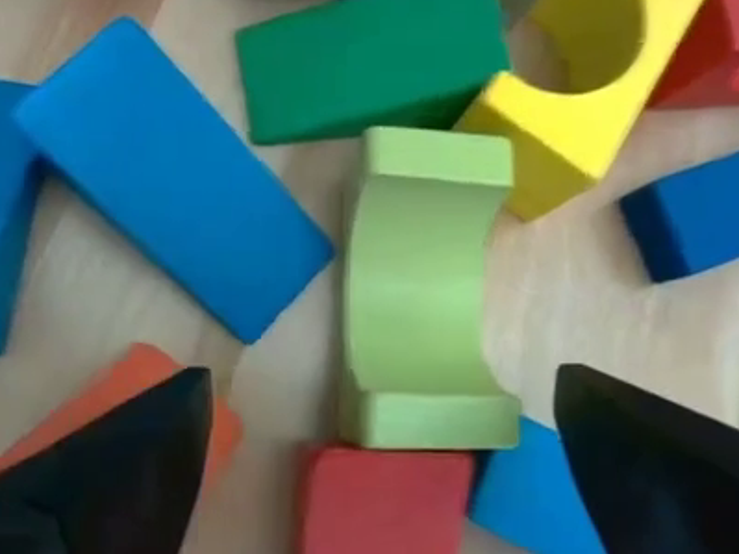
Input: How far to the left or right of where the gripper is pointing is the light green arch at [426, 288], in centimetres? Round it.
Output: right by 1
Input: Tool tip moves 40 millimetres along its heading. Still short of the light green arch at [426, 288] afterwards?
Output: No
